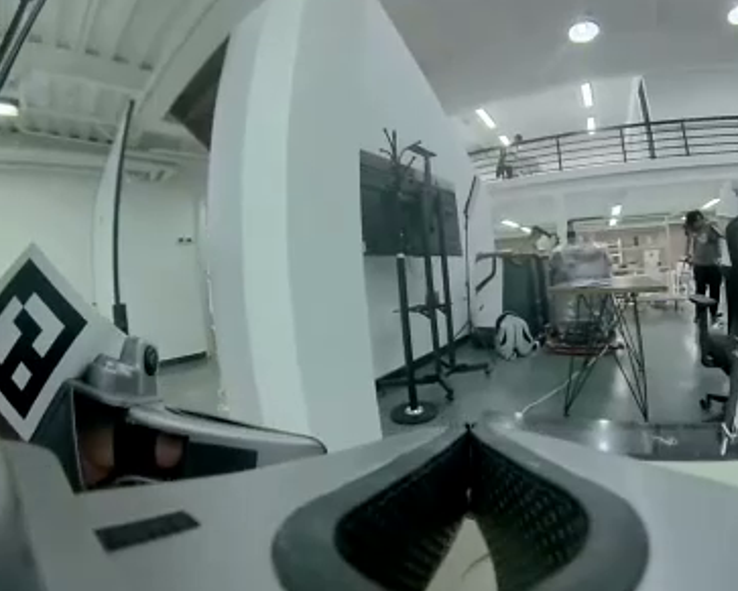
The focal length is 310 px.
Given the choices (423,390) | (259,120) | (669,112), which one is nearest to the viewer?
(259,120)

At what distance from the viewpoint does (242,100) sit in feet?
4.19

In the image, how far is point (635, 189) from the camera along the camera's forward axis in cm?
401.7

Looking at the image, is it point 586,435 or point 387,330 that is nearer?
point 586,435

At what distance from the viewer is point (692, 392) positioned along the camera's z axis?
1.15m

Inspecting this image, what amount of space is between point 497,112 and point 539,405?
22.748 ft

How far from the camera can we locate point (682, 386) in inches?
49.56

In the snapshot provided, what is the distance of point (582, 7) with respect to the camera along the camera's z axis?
117.45 inches

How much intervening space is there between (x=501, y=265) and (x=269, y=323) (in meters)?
2.70

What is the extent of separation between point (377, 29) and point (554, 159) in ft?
16.57

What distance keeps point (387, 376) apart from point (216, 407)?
4.161 ft

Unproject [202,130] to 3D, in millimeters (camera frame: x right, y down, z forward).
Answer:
(-1506, -1345, 2463)

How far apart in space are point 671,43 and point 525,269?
585.1cm

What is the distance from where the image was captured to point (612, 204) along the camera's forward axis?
449.5cm

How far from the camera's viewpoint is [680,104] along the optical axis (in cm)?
317.1

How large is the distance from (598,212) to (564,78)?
295.5cm

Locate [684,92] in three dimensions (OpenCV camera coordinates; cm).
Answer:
(563.9, -397.0, 304.9)

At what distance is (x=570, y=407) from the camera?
150.2 centimetres

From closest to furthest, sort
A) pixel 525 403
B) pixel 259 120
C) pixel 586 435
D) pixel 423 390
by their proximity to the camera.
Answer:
pixel 586 435 < pixel 259 120 < pixel 525 403 < pixel 423 390

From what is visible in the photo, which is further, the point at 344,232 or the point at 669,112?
the point at 669,112

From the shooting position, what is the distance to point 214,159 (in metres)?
1.46

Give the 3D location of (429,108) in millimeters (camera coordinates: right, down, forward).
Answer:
(509, -1860, 2721)

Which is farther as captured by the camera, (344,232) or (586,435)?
(344,232)
